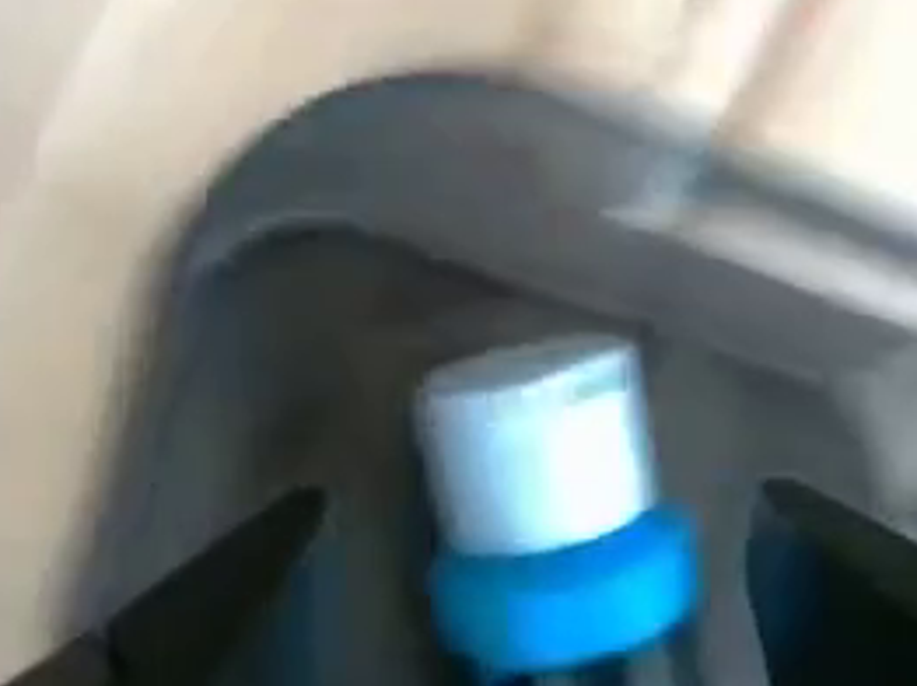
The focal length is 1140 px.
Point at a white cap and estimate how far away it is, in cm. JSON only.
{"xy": [526, 414], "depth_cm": 13.7}
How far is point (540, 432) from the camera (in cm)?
13.7
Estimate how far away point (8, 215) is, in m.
0.150
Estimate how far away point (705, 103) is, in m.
0.178
